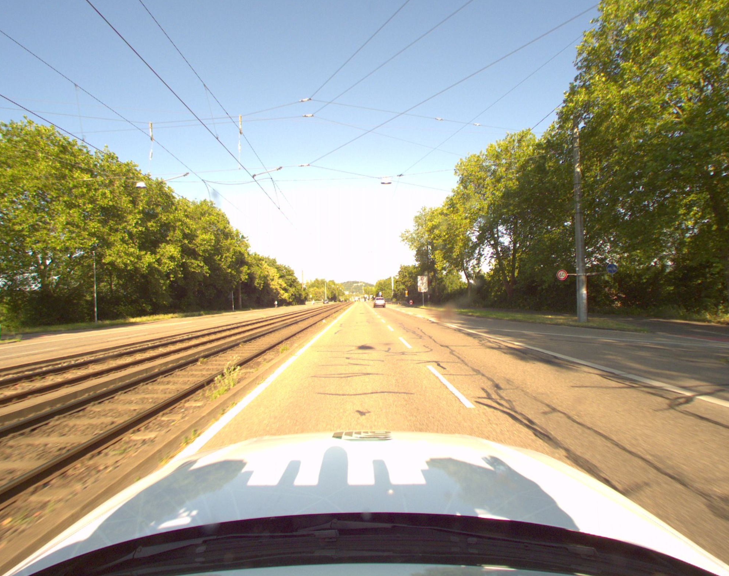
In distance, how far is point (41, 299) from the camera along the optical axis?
31663 mm

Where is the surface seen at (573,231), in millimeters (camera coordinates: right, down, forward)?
(14425, -3871, 25139)

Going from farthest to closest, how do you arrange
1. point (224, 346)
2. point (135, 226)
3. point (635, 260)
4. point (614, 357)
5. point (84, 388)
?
1. point (135, 226)
2. point (635, 260)
3. point (224, 346)
4. point (614, 357)
5. point (84, 388)

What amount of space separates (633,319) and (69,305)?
47.7 metres

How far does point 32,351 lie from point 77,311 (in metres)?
27.3

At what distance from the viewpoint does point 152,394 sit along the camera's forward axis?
6505 millimetres

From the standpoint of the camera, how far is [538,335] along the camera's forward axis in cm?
1402

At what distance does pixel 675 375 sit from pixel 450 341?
630 centimetres

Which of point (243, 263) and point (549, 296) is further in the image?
point (243, 263)

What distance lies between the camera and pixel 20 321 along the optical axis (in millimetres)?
31594

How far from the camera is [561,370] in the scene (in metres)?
7.40

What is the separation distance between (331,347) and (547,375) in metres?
6.42

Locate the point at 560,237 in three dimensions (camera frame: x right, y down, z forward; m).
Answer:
(14.30, -3.61, 26.53)

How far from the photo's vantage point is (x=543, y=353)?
9.47 meters

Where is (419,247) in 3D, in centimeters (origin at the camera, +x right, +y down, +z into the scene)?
(916, -663, 6061)

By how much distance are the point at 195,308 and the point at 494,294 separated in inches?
1717

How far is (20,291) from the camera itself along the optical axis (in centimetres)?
3071

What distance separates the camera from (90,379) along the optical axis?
767cm

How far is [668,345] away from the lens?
10.8 meters

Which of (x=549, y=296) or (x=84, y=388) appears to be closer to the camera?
(x=84, y=388)

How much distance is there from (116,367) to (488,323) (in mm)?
18751

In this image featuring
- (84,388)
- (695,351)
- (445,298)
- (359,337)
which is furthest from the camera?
(445,298)

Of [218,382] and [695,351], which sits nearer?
[218,382]
